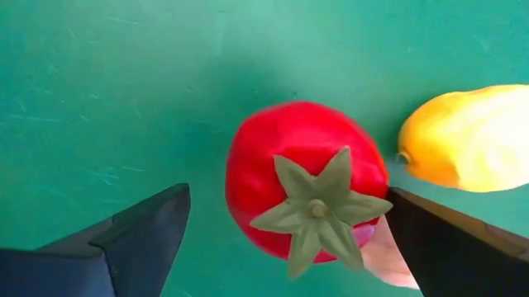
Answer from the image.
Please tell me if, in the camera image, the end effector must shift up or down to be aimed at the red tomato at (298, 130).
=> Up.
